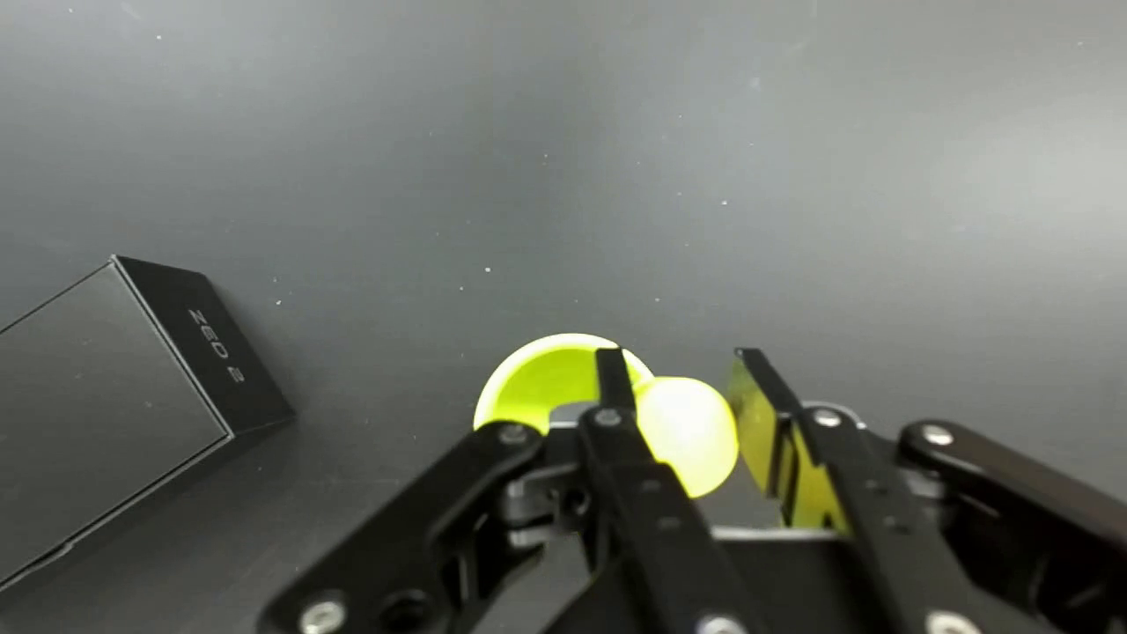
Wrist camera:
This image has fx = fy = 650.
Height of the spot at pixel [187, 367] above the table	8 cm
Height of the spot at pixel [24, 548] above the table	8 cm
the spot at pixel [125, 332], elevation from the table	8 cm
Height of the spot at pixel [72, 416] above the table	8 cm
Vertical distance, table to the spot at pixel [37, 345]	8 cm
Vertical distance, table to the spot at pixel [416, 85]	0 cm
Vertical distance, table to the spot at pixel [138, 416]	8 cm
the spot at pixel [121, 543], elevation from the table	0 cm
